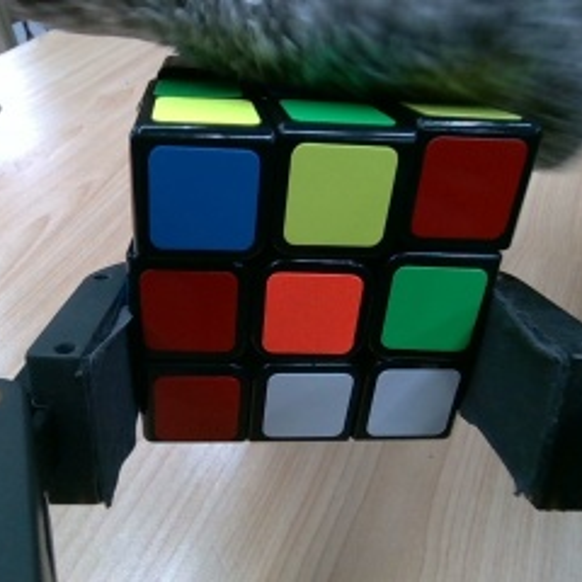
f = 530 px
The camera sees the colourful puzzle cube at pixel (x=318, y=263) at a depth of 3.2 inches.
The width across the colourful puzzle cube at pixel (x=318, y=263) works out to 2.3 inches.
